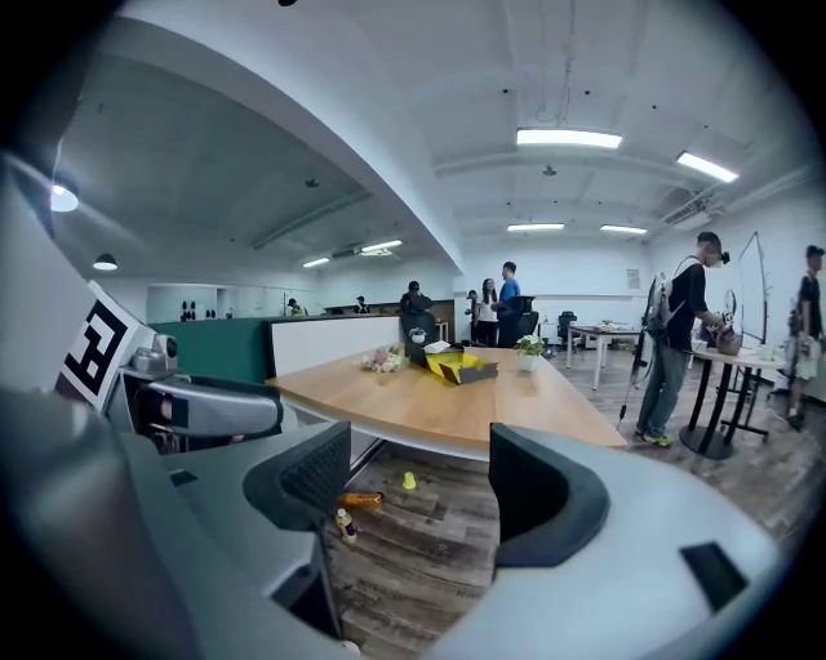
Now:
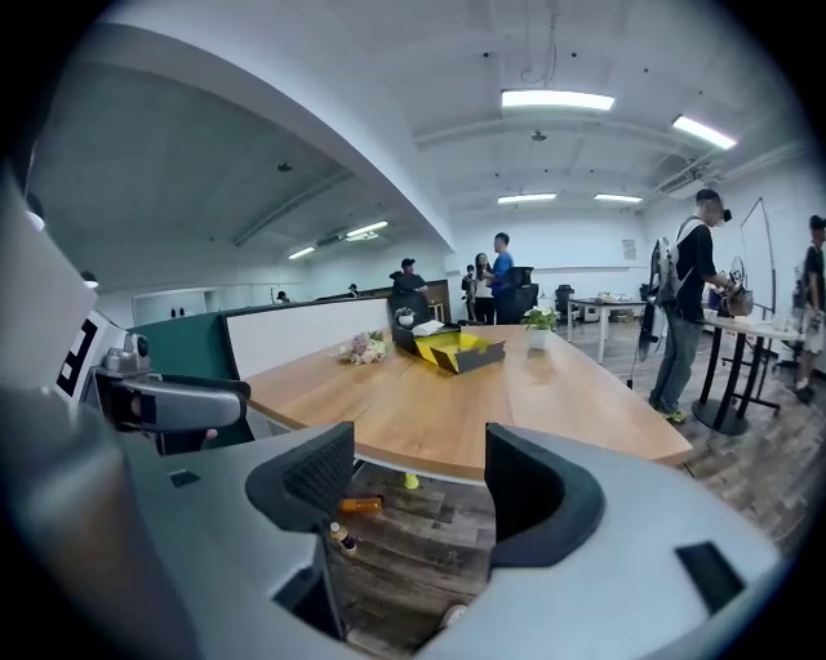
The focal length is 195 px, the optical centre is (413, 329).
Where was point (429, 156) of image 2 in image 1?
[445, 183]
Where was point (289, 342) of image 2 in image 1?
[318, 349]
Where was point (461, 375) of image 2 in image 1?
[462, 386]
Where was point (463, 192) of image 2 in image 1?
[475, 218]
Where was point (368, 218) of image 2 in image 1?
[383, 236]
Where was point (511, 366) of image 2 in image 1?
[503, 383]
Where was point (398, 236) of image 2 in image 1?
[410, 255]
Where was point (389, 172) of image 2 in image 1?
[408, 199]
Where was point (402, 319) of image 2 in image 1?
[415, 337]
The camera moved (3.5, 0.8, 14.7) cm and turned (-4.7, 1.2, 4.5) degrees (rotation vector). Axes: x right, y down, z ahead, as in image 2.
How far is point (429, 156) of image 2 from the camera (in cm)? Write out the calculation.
Same point in image 1: (445, 183)
Lens distortion: too large to triangulate
Estimated depth ≈ 276.5 cm
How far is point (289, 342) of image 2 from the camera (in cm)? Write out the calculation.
Same point in image 1: (318, 349)
Lens distortion: too large to triangulate
Estimated depth ≈ 67.5 cm
